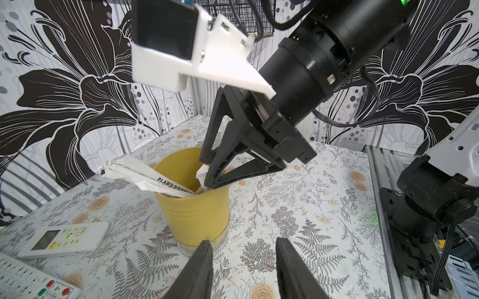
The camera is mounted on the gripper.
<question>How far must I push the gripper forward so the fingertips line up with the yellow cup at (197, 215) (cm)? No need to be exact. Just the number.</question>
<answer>11</answer>
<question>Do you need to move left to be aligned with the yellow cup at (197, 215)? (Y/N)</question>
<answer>Y</answer>
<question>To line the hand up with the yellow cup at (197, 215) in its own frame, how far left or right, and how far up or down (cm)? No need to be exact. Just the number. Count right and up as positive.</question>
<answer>-6, -9</answer>
